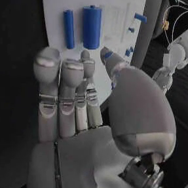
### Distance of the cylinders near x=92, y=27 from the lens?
0.122 m, roughly.

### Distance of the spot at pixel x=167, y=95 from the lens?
1.006 m, roughly.

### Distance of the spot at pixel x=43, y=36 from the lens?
0.110 m, roughly.

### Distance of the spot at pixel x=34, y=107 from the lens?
0.165 m, roughly.

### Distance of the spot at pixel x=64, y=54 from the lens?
0.150 m, roughly.

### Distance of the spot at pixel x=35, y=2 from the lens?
0.076 m, roughly.

